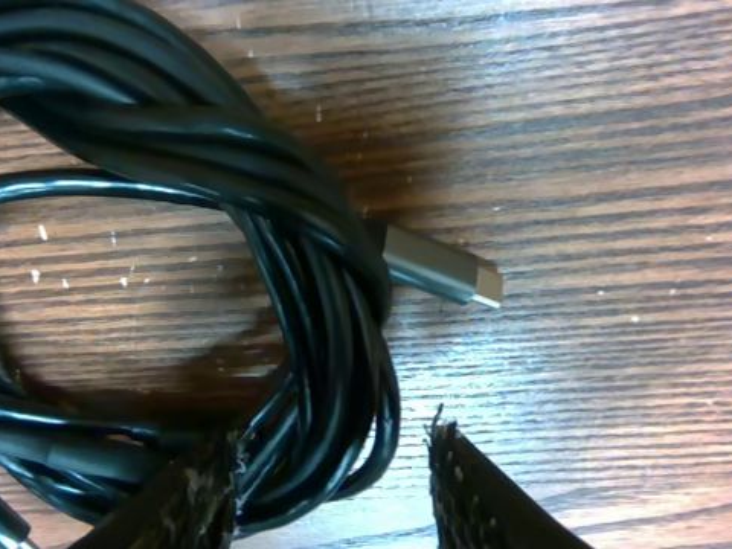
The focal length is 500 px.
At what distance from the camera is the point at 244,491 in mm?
110

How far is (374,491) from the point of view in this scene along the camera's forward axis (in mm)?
128

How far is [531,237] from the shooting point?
4.09 inches

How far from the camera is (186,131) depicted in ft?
0.274

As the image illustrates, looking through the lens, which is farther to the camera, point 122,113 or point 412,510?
point 412,510

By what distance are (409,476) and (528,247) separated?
6.5 centimetres

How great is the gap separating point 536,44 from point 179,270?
84mm

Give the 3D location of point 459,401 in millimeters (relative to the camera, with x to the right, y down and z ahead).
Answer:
(22, 30, 118)

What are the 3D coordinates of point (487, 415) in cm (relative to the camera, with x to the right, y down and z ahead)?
(2.9, 3.4, 11.9)

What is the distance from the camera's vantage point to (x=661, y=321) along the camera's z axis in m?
0.110

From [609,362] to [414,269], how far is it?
5.1cm

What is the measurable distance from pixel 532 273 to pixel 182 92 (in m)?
0.078

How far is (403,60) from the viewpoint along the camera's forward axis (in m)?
0.092

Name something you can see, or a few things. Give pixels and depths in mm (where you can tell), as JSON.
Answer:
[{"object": "cables", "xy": [157, 275]}, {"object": "silver-tipped plug", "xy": [446, 275], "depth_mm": 102}]

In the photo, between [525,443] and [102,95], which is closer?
[102,95]

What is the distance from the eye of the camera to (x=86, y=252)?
0.345 ft

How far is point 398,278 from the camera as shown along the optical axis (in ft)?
0.336
